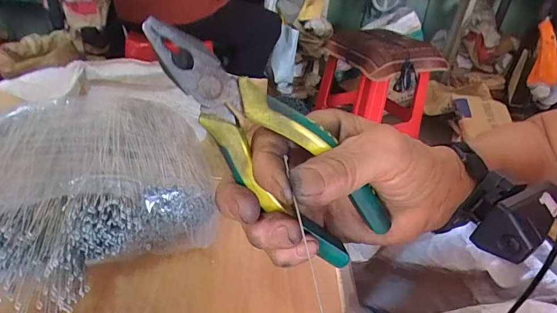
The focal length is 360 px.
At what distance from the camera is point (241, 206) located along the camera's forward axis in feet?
0.557

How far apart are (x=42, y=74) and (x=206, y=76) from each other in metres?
0.434

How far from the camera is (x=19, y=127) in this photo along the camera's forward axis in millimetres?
352

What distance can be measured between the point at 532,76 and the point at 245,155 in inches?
88.06

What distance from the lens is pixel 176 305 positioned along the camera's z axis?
0.915ft

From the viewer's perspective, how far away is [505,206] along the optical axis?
0.694ft

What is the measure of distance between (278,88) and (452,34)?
1226 millimetres

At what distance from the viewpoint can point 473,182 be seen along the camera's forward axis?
241mm

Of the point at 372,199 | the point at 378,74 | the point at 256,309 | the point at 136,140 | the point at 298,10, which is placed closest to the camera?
the point at 372,199

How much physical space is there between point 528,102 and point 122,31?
235.1 centimetres

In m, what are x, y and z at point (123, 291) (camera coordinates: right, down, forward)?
(-0.120, 0.105, 0.283)

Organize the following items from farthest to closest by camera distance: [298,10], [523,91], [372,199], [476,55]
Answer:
[298,10], [476,55], [523,91], [372,199]

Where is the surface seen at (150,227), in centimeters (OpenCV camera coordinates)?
(-9.9, 5.5, 28.3)

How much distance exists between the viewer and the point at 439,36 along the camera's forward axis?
2374 mm

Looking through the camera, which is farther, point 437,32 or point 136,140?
point 437,32

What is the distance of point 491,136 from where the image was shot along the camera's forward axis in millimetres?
307

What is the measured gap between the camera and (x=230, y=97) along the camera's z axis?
0.566 feet

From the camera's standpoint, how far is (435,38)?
237.3cm

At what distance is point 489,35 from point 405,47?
1020mm

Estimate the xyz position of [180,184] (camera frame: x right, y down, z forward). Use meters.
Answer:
(-0.077, 0.022, 0.288)

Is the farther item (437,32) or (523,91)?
(437,32)

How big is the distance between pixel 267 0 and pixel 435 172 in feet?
8.144

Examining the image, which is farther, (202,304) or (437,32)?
(437,32)
